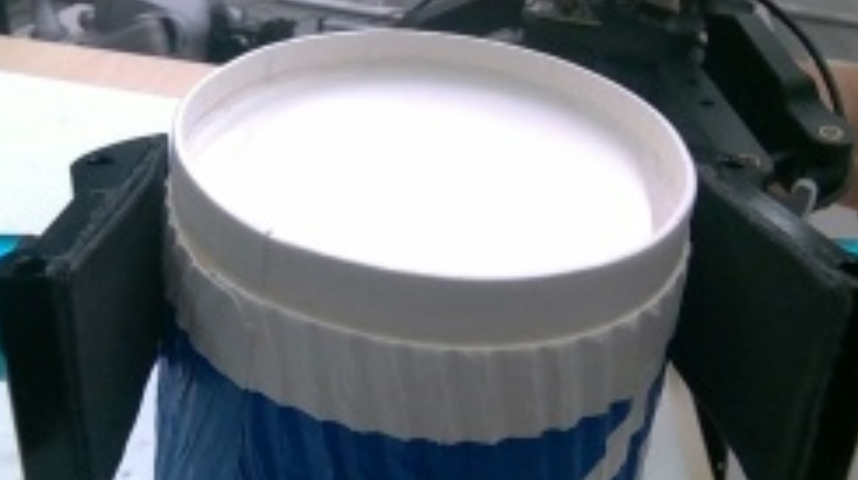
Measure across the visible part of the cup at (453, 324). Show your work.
Actual size ≈ 5.4 cm
Edges: (174, 311), (671, 335)
Size in the image = √((671 - 174)² + (335 - 311)²) = 498 px
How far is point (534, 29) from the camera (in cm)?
21.9
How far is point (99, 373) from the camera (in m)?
0.08
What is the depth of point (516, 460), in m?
0.08
